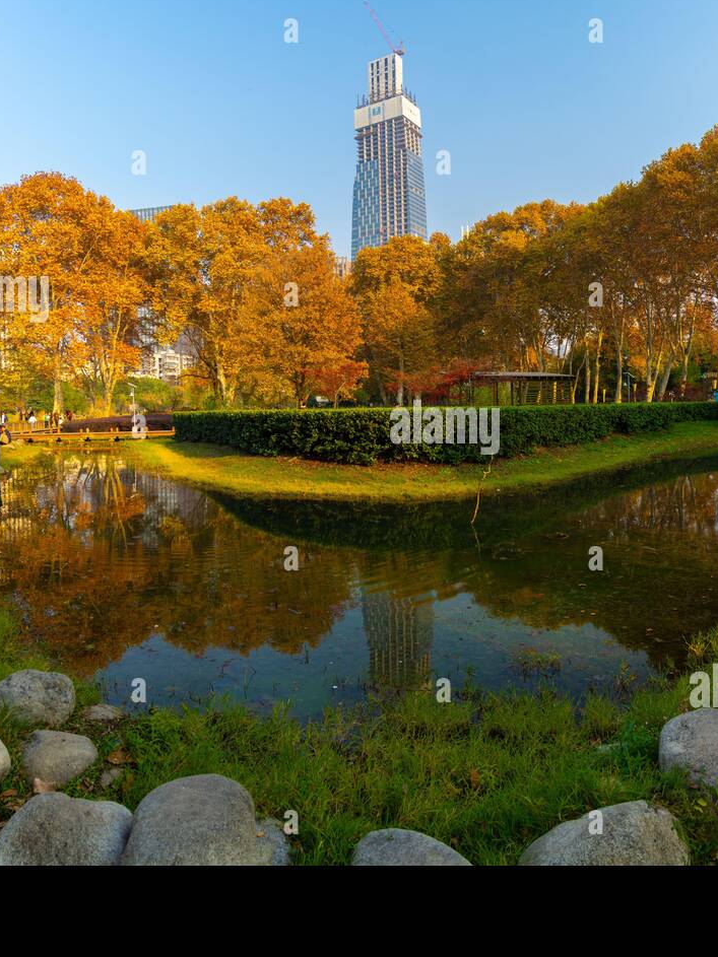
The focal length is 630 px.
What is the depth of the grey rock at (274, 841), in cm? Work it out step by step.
Edges: (269, 818), (282, 865)
Actual span ≈ 30.8 cm
Span in pixels = sqrt((282 - 269)^2 + (865 - 818)^2) = 49 px
Depth = focal length * actual span / span in pixels = 630 * 30.8 / 49 = 396.0 cm
